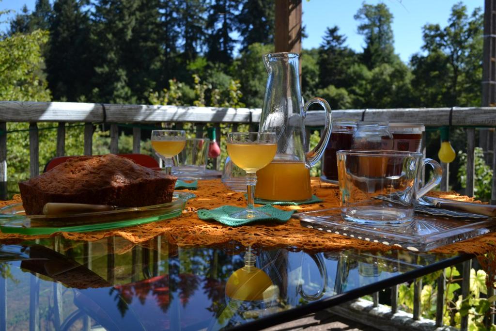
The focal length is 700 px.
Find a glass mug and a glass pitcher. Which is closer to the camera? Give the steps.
Glass mug: at (381, 184), depth ≈ 87.6 cm
Glass pitcher: at (287, 132), depth ≈ 110.5 cm
Depths: 87.6 < 110.5
Answer: glass mug
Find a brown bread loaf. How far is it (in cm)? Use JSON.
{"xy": [98, 183], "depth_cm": 92.0}
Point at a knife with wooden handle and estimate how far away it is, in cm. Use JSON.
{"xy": [74, 208], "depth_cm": 88.8}
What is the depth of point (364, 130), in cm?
116.0
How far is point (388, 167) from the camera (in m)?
0.870
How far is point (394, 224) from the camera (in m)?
0.886
